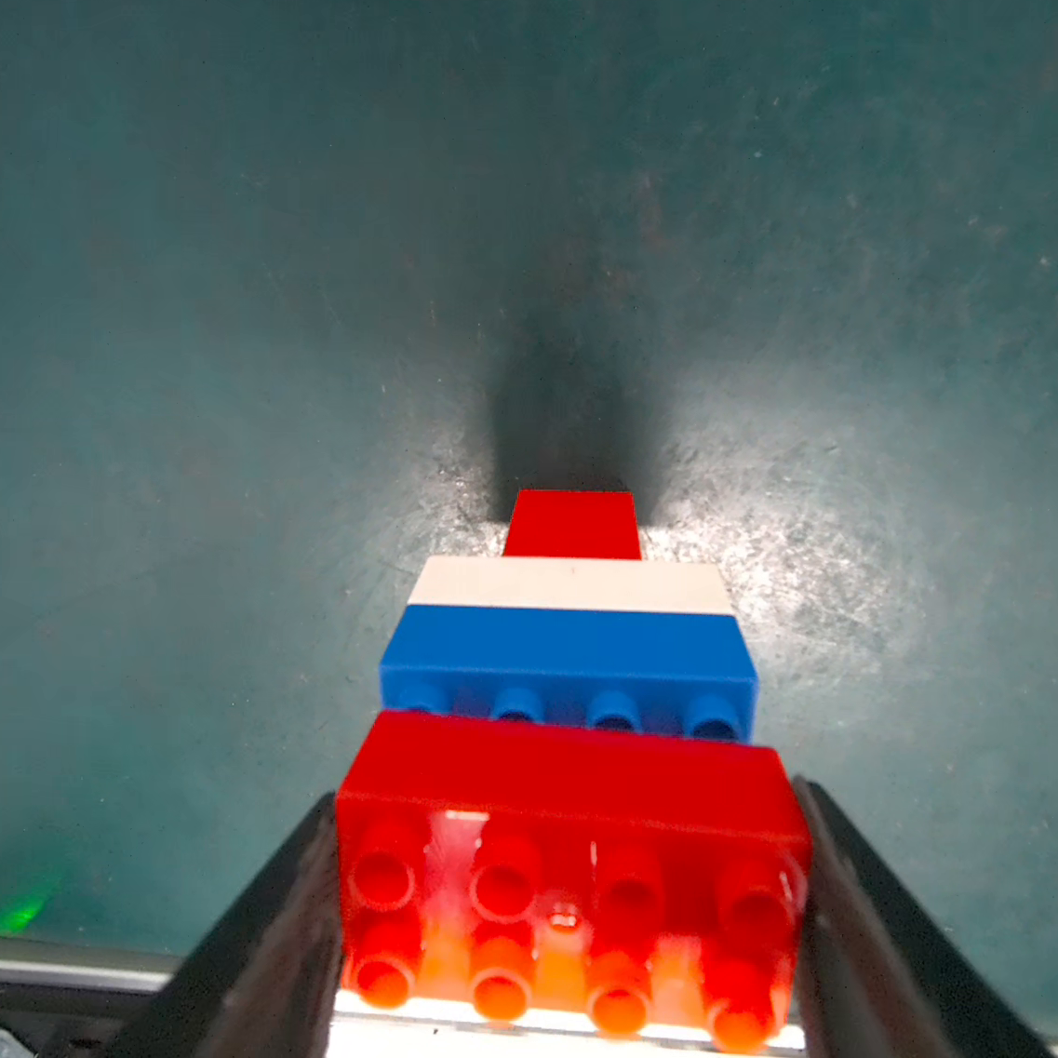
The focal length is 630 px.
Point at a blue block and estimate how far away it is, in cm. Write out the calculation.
Pixel: (645, 672)
Edges: (388, 646), (757, 681)
Span in the image = sqrt((757 - 388)^2 + (681 - 646)^2) = 371 px
Actual span: about 6.2 cm
Depth = focal length * actual span / span in the image = 630 * 6.2 / 371 = 10.5 cm
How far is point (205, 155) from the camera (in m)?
0.151
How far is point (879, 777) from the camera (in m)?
0.198
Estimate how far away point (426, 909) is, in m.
0.082
